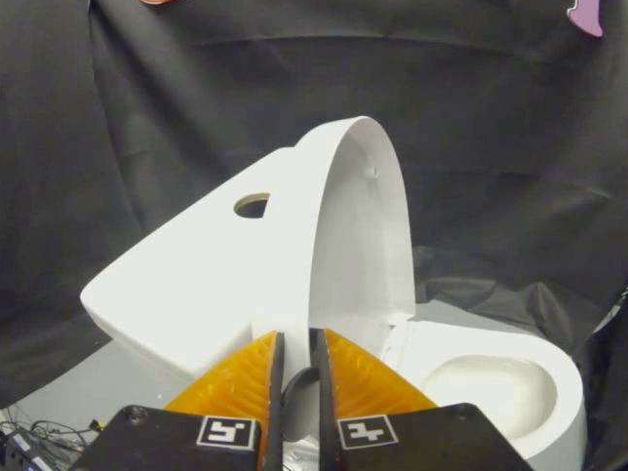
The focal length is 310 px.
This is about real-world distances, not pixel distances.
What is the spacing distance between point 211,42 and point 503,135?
885 millimetres

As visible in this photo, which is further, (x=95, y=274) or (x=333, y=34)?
(x=95, y=274)

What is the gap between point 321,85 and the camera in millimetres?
747

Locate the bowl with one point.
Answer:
(500, 391)

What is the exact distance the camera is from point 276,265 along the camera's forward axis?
0.494 feet

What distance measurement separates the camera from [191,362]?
13.1 centimetres

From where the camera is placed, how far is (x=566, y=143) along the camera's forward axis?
644 millimetres

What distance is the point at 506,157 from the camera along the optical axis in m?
0.754

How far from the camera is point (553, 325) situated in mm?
903

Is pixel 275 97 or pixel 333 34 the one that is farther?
pixel 275 97

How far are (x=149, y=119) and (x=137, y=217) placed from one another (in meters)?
0.474

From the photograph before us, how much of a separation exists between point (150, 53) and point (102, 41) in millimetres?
220

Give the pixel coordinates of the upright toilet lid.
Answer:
[355,234]

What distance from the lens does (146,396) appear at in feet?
2.482

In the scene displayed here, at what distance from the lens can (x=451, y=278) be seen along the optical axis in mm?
1093

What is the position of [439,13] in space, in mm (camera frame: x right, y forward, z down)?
(312, 517, -599)

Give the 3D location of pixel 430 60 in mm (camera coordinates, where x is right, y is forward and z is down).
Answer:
(298, 627, -490)

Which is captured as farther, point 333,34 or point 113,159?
point 113,159

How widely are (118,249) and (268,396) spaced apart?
1252mm
